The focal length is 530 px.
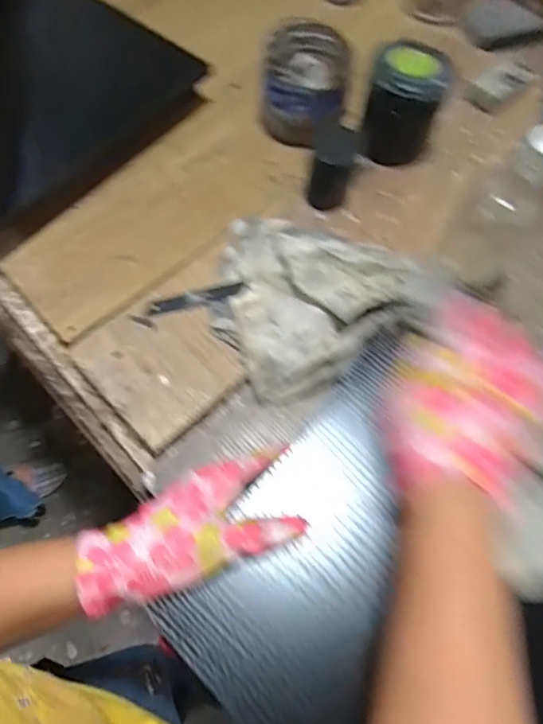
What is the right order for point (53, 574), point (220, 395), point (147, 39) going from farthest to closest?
point (147, 39) > point (220, 395) > point (53, 574)

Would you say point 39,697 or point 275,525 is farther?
point 275,525

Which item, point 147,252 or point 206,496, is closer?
point 206,496

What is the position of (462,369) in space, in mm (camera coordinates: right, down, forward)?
(129, 5, 356)

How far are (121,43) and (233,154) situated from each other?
196 mm

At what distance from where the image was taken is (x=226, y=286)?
1.671 feet

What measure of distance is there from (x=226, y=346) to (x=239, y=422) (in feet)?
0.24

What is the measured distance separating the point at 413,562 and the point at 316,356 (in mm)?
199

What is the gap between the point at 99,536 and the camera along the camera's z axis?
32.3cm

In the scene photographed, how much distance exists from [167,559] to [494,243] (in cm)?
37.9

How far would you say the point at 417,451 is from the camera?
0.32m

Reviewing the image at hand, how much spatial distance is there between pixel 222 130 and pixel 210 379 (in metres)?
0.31

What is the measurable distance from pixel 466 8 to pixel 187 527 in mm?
708

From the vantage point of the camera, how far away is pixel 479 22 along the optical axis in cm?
65.4

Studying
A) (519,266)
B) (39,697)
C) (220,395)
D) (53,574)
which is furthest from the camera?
(519,266)

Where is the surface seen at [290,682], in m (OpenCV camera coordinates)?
(0.011, 0.191, 0.315)

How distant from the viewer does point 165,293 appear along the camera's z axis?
0.51m

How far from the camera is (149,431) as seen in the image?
17.95 inches

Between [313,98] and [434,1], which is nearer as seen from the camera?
[313,98]

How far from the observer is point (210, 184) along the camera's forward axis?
0.57m

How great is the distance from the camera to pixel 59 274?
1.690 feet

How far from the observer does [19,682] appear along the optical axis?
0.24m

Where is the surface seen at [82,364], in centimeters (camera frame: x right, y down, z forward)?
(-17.0, 0.3, 47.5)
